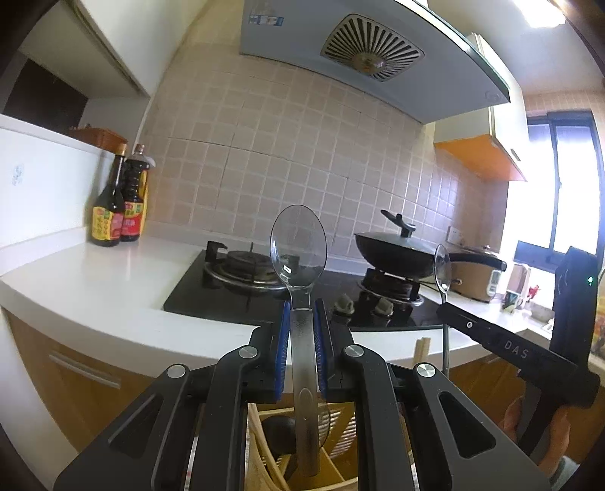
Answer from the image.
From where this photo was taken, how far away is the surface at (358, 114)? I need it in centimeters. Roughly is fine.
82 centimeters, roughly.
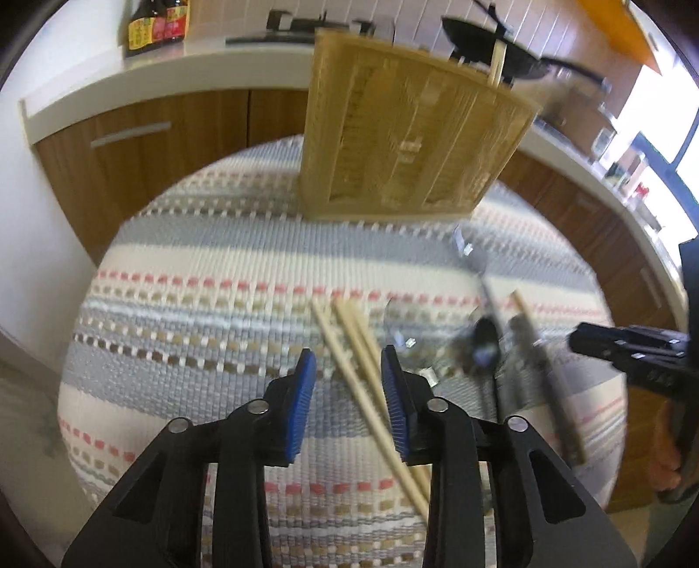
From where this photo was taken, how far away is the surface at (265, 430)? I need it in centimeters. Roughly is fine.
7 centimeters, roughly.
